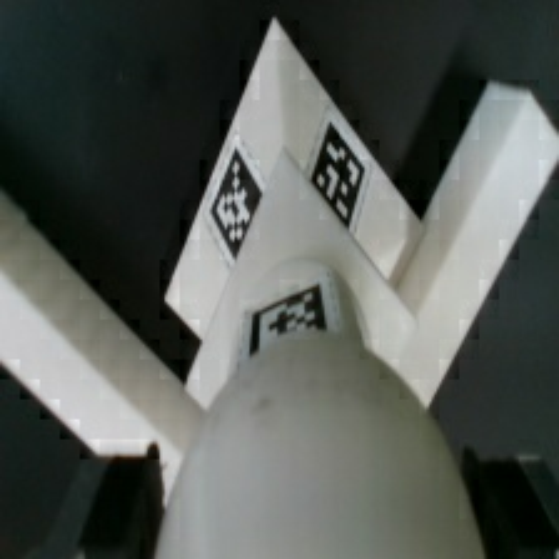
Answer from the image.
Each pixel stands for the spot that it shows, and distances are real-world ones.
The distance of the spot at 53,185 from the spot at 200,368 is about 100 millimetres.
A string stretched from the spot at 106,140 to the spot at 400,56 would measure 133 millimetres.
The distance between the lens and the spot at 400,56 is 175 millimetres.
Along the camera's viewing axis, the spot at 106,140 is 178 millimetres out.
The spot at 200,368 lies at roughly 131 millimetres from the camera.
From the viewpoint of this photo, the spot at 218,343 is 129 millimetres away.
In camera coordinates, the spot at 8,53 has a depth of 170 millimetres.
